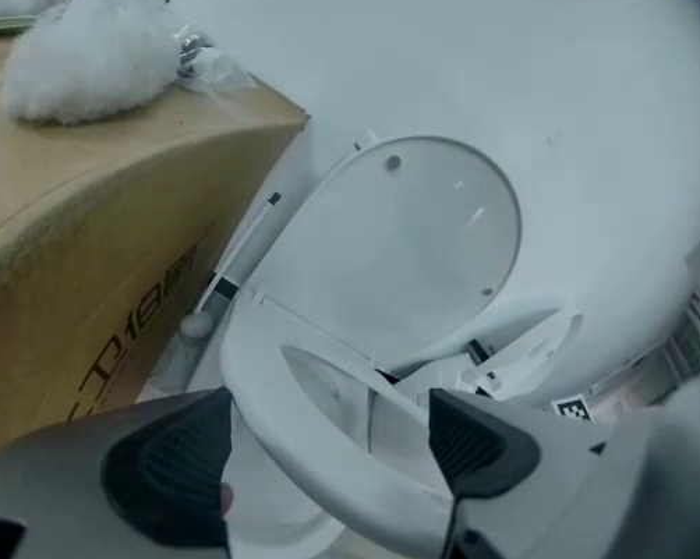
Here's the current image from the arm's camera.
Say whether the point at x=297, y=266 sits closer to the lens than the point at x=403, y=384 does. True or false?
True
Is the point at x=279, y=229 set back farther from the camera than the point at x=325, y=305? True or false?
True
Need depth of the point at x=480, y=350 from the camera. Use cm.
79.9 centimeters
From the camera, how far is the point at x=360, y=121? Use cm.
37.2 centimeters
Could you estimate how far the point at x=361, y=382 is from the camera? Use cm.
42.5 centimeters
